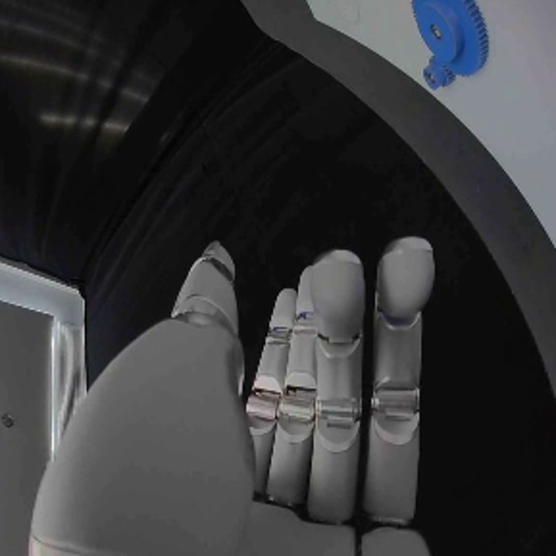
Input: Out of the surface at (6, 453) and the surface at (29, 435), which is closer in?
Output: The surface at (6, 453)
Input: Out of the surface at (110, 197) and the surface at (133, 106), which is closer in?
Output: The surface at (133, 106)
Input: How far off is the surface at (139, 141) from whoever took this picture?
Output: Around 108.2 centimetres
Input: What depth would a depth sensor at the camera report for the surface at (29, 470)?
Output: Around 87.2 centimetres
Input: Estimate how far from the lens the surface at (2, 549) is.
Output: Around 53.4 centimetres
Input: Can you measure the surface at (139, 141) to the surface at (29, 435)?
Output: Around 150.2 centimetres
